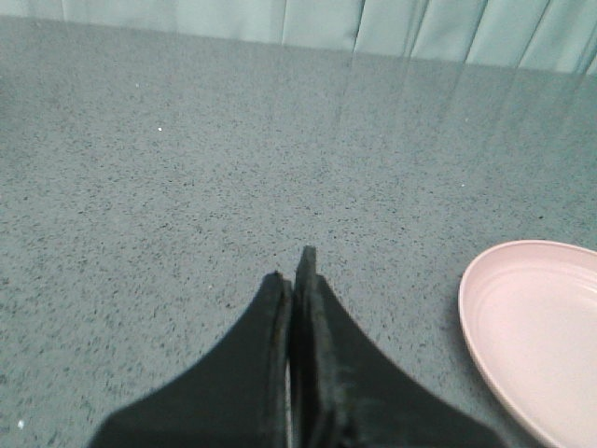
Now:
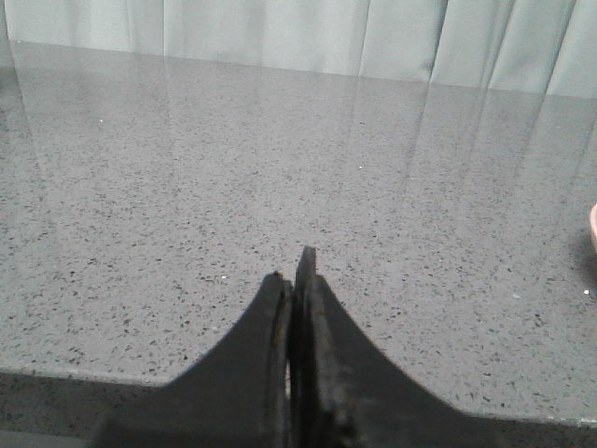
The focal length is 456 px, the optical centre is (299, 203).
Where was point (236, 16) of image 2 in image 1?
out of view
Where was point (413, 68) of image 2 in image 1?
[337, 36]
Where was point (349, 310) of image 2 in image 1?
hidden
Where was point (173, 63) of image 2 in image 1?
[76, 33]
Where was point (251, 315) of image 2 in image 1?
on the gripper
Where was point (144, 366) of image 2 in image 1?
out of view
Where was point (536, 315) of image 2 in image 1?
hidden
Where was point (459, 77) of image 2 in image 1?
[383, 45]
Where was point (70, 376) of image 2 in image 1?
out of view
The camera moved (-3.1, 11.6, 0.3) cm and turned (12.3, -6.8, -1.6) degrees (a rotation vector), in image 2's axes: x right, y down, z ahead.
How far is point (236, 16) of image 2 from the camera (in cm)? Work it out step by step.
Same point in image 1: out of view, so can't triangulate
Depth ~ 70.6 cm
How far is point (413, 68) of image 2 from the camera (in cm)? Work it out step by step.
Same point in image 1: (337, 36)
Lens distortion: small
Without the rotation = (337, 36) rotated by (-12.3, 6.8, 1.6) degrees = (392, 140)
Disparity in y = 140 - 68 = 72 px
Pixels from centre = 140 - 203 = -63 px
Depth = (focal length * move down - pixels from centre * move ahead) / disparity = (456 * 11.6 - (-63) * 0.3) / 72 = (5289.6 - (-18.9)) / 72 = 5308.5 / 72 = 73.7 cm
